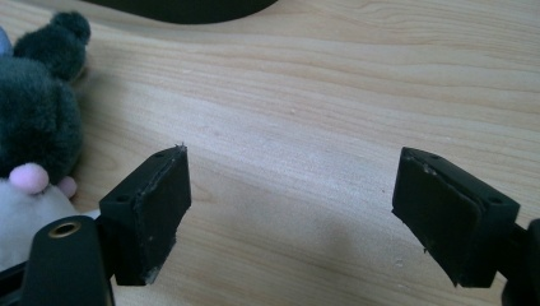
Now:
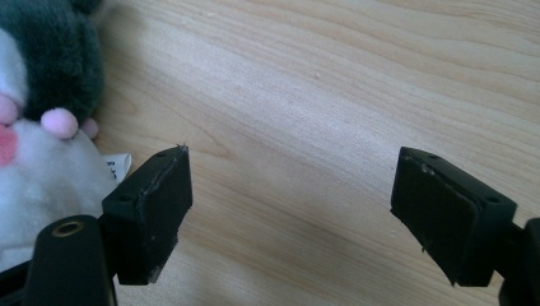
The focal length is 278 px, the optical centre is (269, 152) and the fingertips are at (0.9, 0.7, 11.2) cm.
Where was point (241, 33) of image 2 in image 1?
[215, 84]
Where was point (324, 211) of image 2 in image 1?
[317, 245]
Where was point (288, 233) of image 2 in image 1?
[282, 275]
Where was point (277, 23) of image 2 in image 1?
[248, 71]
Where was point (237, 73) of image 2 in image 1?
[214, 119]
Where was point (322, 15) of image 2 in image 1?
[290, 59]
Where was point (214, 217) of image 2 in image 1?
[200, 266]
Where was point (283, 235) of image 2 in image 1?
[276, 277]
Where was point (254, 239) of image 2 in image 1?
[244, 285]
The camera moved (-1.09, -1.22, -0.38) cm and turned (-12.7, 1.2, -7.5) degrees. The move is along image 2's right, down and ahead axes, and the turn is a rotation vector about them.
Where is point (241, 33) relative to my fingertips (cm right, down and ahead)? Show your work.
Same point in image 1: (215, 84)
Lens distortion: small
Corrected for the turn = (215, 84) rotated by (12.7, -1.2, 7.5) degrees = (218, 6)
Disparity in y = 6 - 33 = -27 px
Pixels from centre = 6 - 152 = -146 px
Depth = (focal length * move down - pixels from centre * move ahead) / disparity = (278 * (-1.22) - (-146) * (-0.38)) / (-27) = (-339.16 - 55.48) / (-27) = -394.64 / (-27) = 14.6 cm
Right of the camera = (x - centre x) * depth / focal length = (241 - 269) * 14.6 / 278 = -1.5 cm
Down from the camera = (y - centre y) * depth / focal length = (33 - 152) * 14.6 / 278 = -6.2 cm
From the fingertips = (right, down, depth) - fingertips = (-1.5, -6.2, 14.6) - (0.9, 0.7, 11.2) = (-2.4, -6.9, 3.4) cm
Would closing now pinch that exact spot? no
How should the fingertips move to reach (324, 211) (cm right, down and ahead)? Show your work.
Same point in image 1: (317, 245)
Lens distortion: small
Corrected for the turn = (317, 245) rotated by (12.7, -1.2, 7.5) degrees = (301, 185)
Disparity in y = 185 - 211 = -26 px
Pixels from centre = 185 - 152 = 33 px
Depth = (focal length * move down - pixels from centre * move ahead) / disparity = (278 * (-1.22) - 33 * (-0.38)) / (-26) = (-339.16 - (-12.54)) / (-26) = -326.62 / (-26) = 12.6 cm
Right of the camera = (x - centre x) * depth / focal length = (324 - 269) * 12.6 / 278 = 2.5 cm
Down from the camera = (y - centre y) * depth / focal length = (211 - 152) * 12.6 / 278 = 2.7 cm
From the fingertips = (right, down, depth) - fingertips = (2.5, 2.7, 12.6) - (0.9, 0.7, 11.2) = (1.6, 2.0, 1.4) cm
Would closing now pinch that exact spot? no
